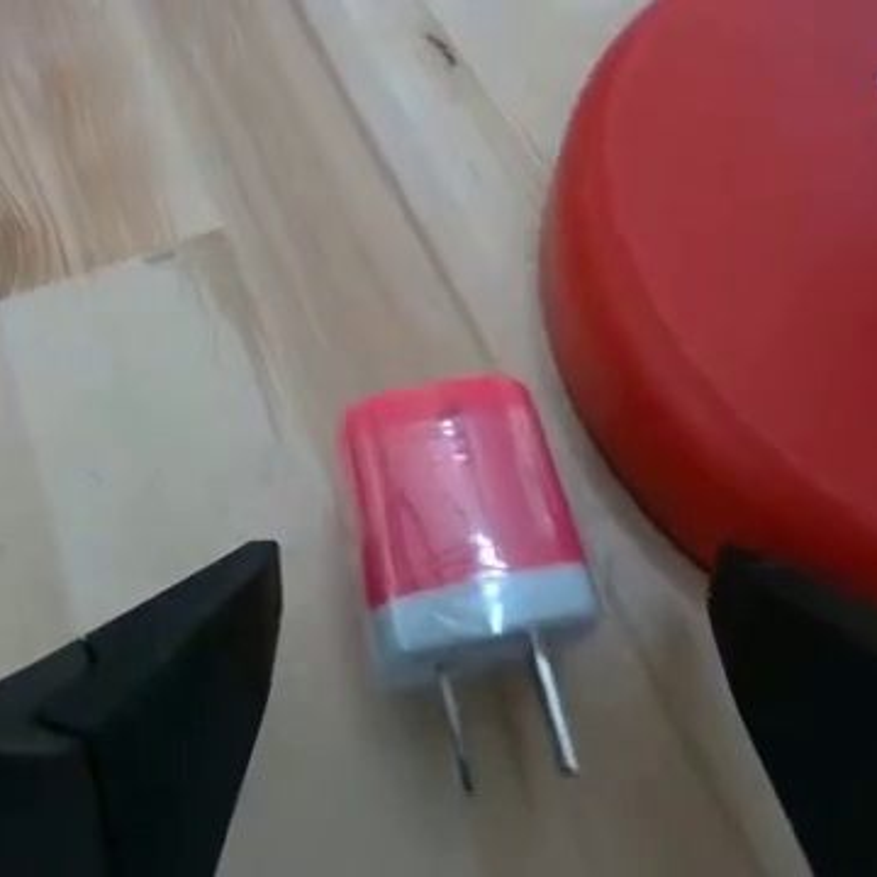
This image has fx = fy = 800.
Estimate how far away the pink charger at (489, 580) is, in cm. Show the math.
Physical span ≈ 2.7 cm
Opposite edges: (366, 603), (587, 563)
Span in pixels = √((587 − 366)² + (603 − 563)²) = 225 px
Depth = focal length × physical span / span in pixels = 800 × 2.7 / 225 = 9.6 cm
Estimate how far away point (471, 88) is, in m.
0.170
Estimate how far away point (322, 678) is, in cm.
11.9
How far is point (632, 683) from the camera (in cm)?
11.9
